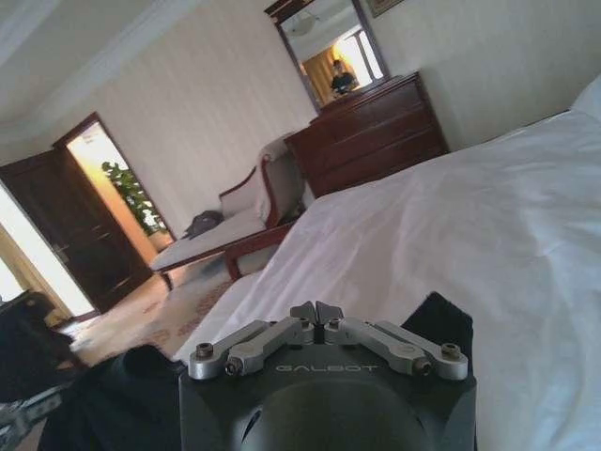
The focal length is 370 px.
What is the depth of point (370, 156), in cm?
288.0
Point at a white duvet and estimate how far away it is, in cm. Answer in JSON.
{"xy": [491, 225], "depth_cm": 75.2}
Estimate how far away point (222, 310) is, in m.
1.548
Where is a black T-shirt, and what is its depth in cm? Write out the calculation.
Location: (343, 82)
Opposite edges: (337, 92), (347, 72)
Size in the image = √((347 - 337)² + (92 - 72)²) = 22 px
Actual size ≈ 18.0 cm
Distance = focal length × actual size / size in the image = 370 × 18.0 / 22 = 302.7 cm
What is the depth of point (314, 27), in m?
3.003
